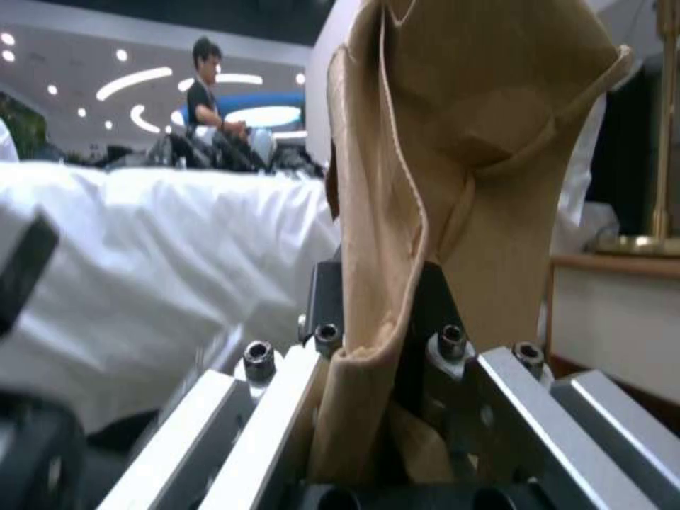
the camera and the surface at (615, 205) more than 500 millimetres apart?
Yes.
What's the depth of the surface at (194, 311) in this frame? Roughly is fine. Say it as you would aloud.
Four hundred seventy-three millimetres.
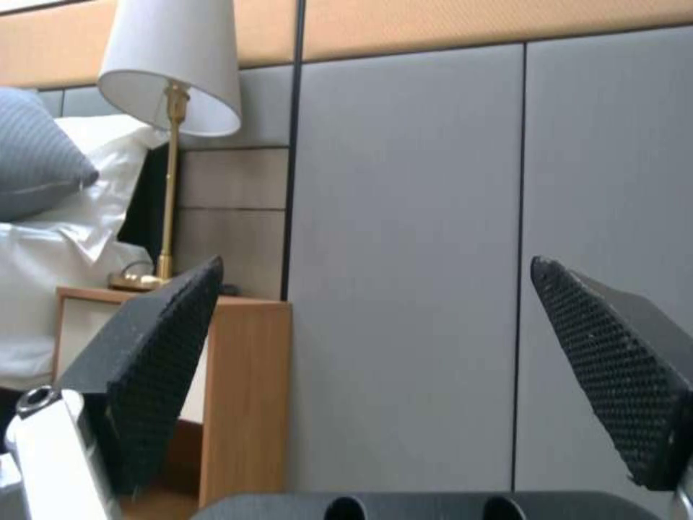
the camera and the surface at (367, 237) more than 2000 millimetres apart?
No.
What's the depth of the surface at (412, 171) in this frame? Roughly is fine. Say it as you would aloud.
Eight hundred six millimetres.
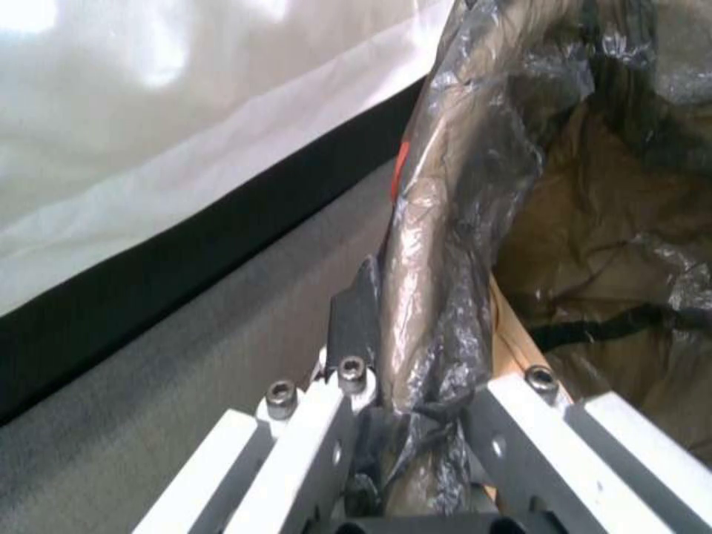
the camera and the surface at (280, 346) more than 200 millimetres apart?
Yes.
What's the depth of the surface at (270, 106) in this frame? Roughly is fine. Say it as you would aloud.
One hundred sixty-two millimetres.
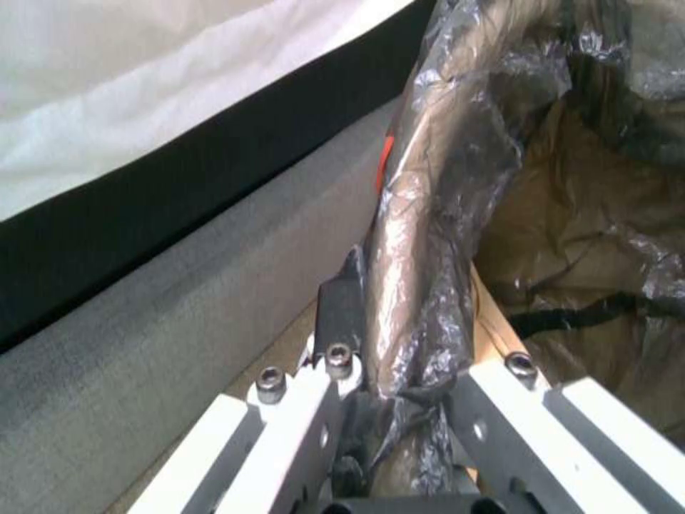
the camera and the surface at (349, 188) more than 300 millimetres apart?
Yes.
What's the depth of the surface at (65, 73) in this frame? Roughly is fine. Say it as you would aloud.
One hundred eighteen millimetres.
